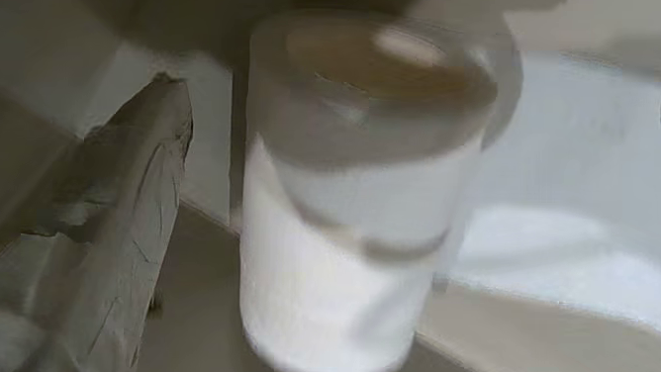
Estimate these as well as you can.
larger camera distance the point at (x=535, y=318) or the point at (x=425, y=12): the point at (x=535, y=318)
larger camera distance the point at (x=210, y=207) or the point at (x=621, y=176): the point at (x=210, y=207)
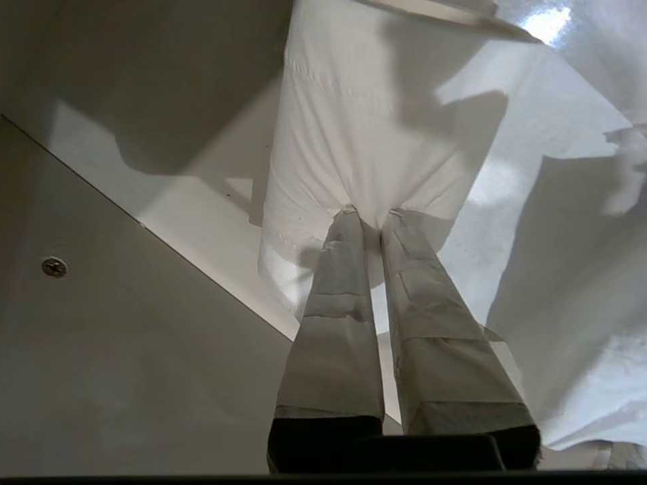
larger camera distance the point at (x=502, y=283) or the point at (x=205, y=455): the point at (x=502, y=283)
larger camera distance the point at (x=76, y=34) or the point at (x=259, y=395): the point at (x=259, y=395)
